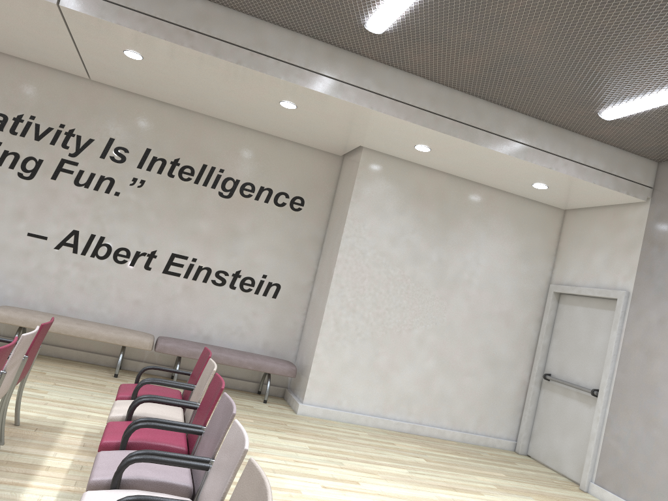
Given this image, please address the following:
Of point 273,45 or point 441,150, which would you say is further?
point 441,150

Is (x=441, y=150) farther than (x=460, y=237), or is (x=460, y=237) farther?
(x=460, y=237)

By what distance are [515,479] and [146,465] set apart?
491cm

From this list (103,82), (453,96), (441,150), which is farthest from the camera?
(103,82)

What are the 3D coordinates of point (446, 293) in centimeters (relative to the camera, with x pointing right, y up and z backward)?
(153, -58, -787)

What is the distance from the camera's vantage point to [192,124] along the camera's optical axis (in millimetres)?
7751

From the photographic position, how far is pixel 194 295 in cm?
776

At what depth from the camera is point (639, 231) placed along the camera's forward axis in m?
6.98

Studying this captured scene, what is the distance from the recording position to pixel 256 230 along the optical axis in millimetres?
7994

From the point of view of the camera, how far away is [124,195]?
7.51 meters

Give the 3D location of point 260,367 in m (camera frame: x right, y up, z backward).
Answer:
(-0.94, -1.50, -7.43)

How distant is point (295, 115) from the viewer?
677 cm

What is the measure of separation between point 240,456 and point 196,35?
4.28m

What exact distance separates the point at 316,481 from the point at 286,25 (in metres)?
4.22

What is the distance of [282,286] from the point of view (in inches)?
319

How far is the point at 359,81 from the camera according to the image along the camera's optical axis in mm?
5893

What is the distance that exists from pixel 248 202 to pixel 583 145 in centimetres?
428

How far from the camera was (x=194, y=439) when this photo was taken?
3.65 m

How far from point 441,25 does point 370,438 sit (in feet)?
15.1

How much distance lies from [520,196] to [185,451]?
20.5 feet

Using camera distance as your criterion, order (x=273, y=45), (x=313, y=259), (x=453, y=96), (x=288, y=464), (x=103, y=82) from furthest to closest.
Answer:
(x=313, y=259)
(x=103, y=82)
(x=453, y=96)
(x=273, y=45)
(x=288, y=464)

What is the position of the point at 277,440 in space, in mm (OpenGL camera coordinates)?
(-575, -1924, -5890)

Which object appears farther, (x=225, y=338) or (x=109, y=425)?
(x=225, y=338)
